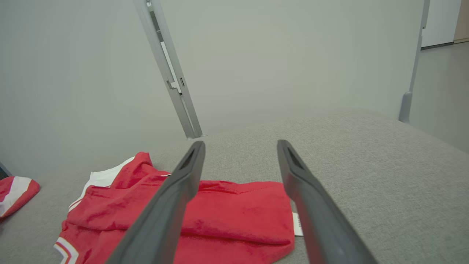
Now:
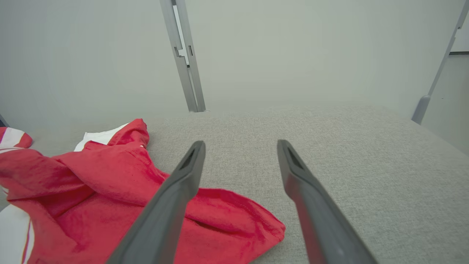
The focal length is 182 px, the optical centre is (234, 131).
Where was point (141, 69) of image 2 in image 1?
[137, 104]
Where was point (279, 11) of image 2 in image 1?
[257, 37]
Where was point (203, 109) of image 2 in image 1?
[200, 134]
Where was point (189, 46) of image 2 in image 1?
[180, 78]
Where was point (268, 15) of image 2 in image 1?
[248, 41]
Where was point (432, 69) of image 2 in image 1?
[408, 67]
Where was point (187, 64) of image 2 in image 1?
[180, 92]
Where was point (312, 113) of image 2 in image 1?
[301, 125]
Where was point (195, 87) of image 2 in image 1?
[190, 114]
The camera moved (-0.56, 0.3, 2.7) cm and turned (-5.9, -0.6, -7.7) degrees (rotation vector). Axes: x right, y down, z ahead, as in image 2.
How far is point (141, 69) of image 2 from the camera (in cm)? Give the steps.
Same point in image 1: (137, 104)
Lens distortion: small
Without the rotation = (137, 104) rotated by (5.9, 0.6, 7.7) degrees = (143, 72)
Parallax in y = 72 - 69 = 3 px, too small to triangulate
Estimated depth ≈ 70.9 cm
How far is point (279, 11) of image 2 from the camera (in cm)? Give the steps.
Same point in image 1: (257, 37)
Lens distortion: small
Without the rotation = (257, 37) rotated by (5.9, 0.6, 7.7) degrees = (275, 16)
Parallax in y = 16 - 11 = 5 px, too small to triangulate
Estimated depth ≈ 59.5 cm
